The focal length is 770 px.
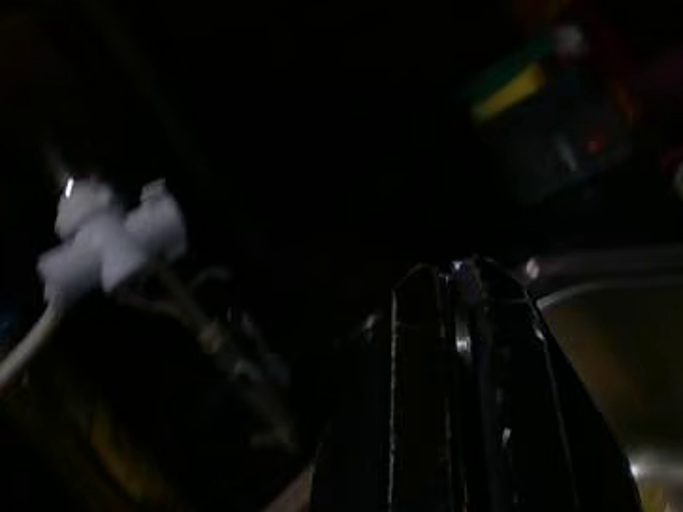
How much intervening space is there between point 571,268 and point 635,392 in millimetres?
109

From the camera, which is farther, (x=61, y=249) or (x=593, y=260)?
(x=593, y=260)

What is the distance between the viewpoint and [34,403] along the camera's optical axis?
499mm

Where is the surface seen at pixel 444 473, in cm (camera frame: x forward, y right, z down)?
(6.9, 0.9, 1.9)

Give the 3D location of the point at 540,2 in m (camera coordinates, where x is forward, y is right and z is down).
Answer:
(0.707, 0.191, -0.243)

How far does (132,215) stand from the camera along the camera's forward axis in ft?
1.410

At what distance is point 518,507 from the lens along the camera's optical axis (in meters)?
0.066

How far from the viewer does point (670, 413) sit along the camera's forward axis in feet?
1.933

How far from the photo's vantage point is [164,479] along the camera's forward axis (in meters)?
0.543

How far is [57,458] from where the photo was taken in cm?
51.0

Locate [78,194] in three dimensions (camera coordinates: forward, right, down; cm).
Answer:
(42.6, -14.3, -3.4)

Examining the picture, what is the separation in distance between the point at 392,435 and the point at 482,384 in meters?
0.011

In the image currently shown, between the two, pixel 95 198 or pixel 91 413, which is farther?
pixel 91 413

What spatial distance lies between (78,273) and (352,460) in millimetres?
370

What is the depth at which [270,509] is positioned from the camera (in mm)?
537

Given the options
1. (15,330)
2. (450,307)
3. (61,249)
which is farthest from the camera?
(15,330)

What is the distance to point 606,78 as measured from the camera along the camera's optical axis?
0.701 metres

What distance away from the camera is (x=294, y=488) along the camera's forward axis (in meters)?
0.540

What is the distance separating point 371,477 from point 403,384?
0.011 m

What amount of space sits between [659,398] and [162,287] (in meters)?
0.386

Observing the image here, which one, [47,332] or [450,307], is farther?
[47,332]

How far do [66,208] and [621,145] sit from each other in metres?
0.514

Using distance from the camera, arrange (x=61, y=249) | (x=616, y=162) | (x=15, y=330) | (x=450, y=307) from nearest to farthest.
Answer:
(x=450, y=307), (x=61, y=249), (x=15, y=330), (x=616, y=162)
